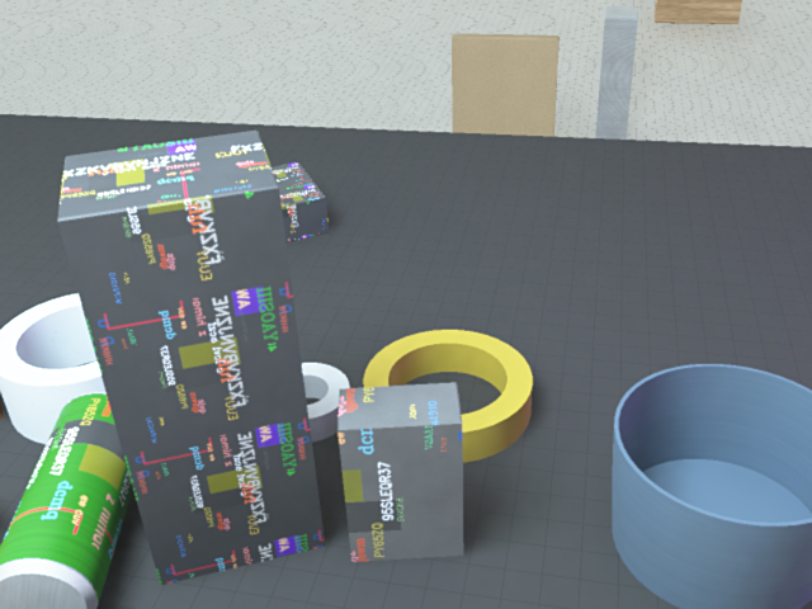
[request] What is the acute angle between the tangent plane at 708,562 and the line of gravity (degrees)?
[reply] about 4°
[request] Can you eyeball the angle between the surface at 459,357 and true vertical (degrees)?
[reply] about 0°
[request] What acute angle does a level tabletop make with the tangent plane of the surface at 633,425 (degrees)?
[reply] about 87°
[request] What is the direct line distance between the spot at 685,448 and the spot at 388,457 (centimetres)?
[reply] about 19 cm
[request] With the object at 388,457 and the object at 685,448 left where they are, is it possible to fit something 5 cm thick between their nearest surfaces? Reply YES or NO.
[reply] YES
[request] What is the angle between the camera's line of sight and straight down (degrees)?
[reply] about 57°
